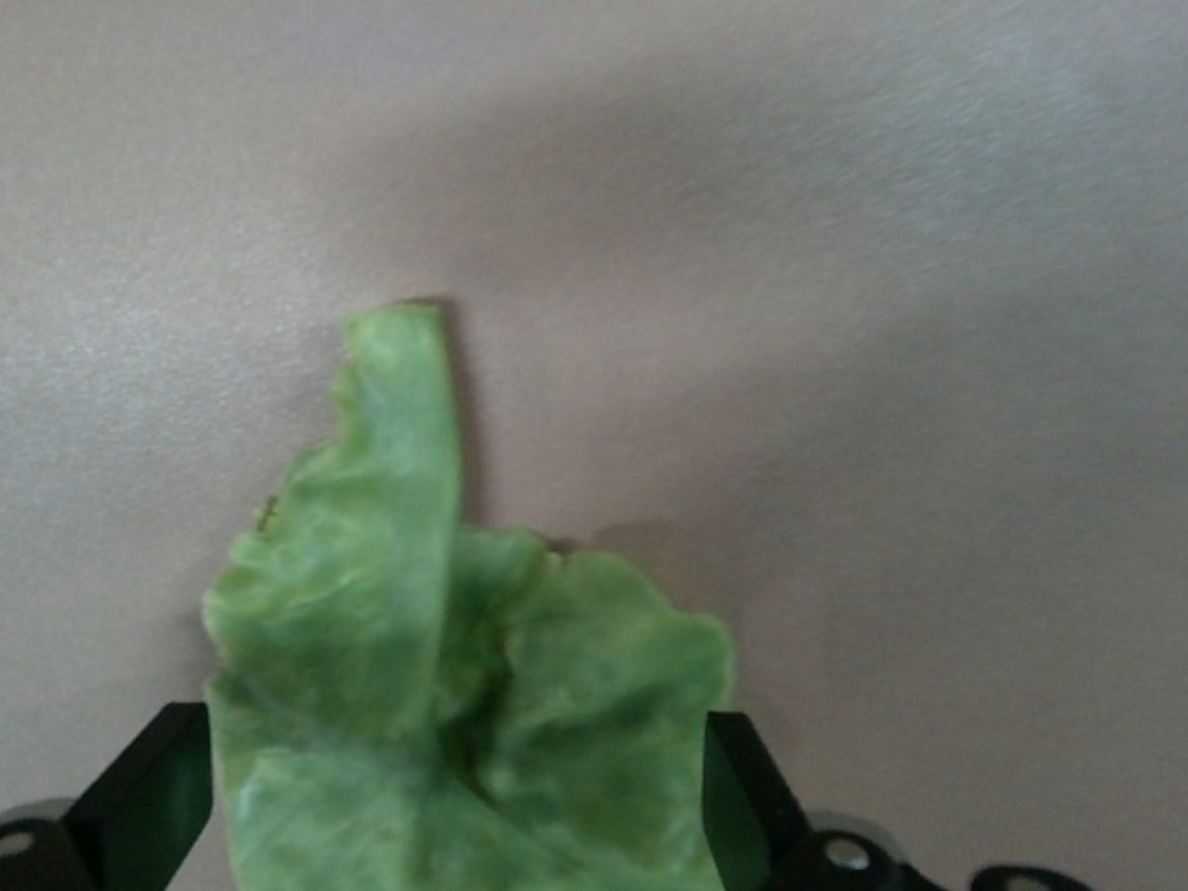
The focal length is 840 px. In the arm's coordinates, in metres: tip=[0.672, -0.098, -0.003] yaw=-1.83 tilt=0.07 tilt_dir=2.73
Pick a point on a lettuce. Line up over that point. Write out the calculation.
Lettuce: at (459, 708)
Where the gripper would land: (458, 752)
Gap right in the picture ≈ 0.001 m
Gap up in the picture ≈ 0.012 m
Picture right, in the arm's axes = (cos(yaw), sin(yaw)) = (cos(-1.83), sin(-1.83)) = (-0.256, -0.967)
Picture up, in the arm's axes = (-sin(yaw), cos(yaw)) = (0.967, -0.256)
Move = gap right · picture right + gap up · picture up = 0.001 · (-0.256, -0.967) + 0.012 · (0.967, -0.256) = (0.011, -0.004) m
New position = tip + move = (0.672, -0.098) + (0.011, -0.004) = (0.683, -0.102) m
Length of the move = √(0.011² + (-0.004)²) = 0.012 m
Lined up already (within 0.02 m)? 0.012 < 0.02, so yes
